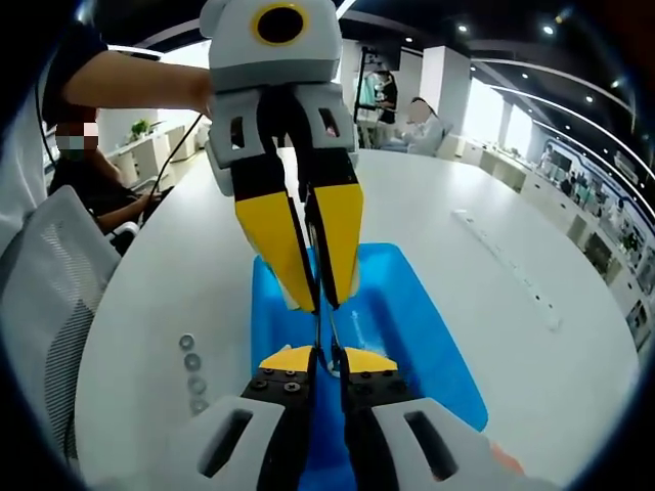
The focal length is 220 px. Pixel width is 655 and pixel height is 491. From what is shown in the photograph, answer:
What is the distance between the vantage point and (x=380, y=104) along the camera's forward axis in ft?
5.11

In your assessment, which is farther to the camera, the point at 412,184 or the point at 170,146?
the point at 170,146

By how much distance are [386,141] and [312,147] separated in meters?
2.40

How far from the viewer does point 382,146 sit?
2031 mm

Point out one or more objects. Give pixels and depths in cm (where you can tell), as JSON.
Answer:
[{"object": "thin metal tweezers", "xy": [318, 329]}, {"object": "container", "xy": [429, 348], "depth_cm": 13.0}, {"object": "washers", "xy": [192, 374], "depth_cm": 12.5}]

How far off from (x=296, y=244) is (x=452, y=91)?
445.7 cm

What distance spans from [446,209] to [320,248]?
0.39 metres

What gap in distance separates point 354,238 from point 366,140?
7.629ft

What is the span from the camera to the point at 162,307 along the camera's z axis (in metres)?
0.17

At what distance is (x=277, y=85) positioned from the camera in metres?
0.10

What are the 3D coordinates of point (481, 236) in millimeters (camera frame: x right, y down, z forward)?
(268, -25, 313)

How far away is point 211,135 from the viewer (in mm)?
84

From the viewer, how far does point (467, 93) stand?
264.4 centimetres

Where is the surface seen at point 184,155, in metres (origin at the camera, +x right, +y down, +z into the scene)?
(-2.590, -1.702, 2.973)

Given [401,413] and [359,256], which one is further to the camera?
[359,256]

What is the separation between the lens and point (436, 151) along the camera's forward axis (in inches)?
68.89

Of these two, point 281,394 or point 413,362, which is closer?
point 281,394

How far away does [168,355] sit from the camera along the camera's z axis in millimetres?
131
